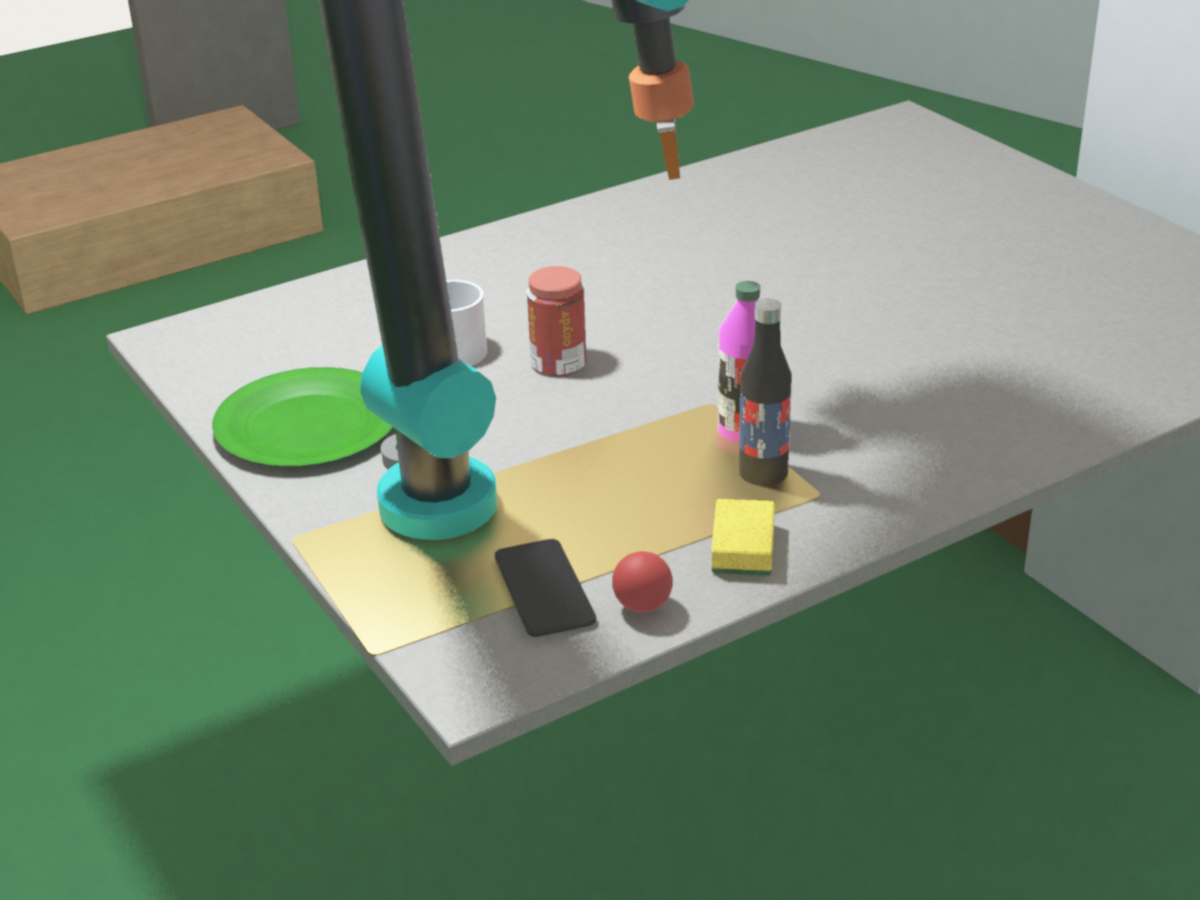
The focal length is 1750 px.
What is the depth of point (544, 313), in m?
2.280
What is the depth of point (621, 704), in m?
3.128
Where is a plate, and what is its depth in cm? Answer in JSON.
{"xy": [298, 418], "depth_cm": 225.5}
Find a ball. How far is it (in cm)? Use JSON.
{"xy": [642, 581], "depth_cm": 186.4}
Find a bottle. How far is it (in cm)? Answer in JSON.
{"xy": [765, 402], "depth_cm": 203.7}
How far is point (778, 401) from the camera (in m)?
2.039
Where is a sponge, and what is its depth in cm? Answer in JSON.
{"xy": [743, 537], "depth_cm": 196.0}
